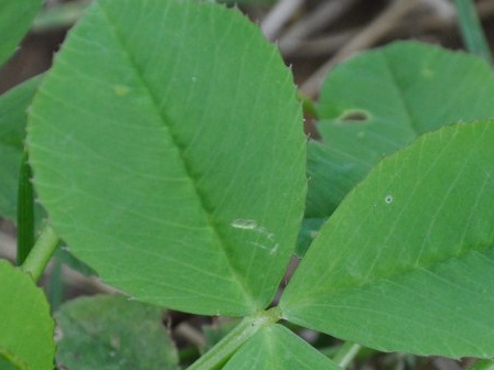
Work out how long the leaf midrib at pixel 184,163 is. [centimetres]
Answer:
2 cm
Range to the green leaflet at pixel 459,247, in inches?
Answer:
4 in
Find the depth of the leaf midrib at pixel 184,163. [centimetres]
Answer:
9 cm
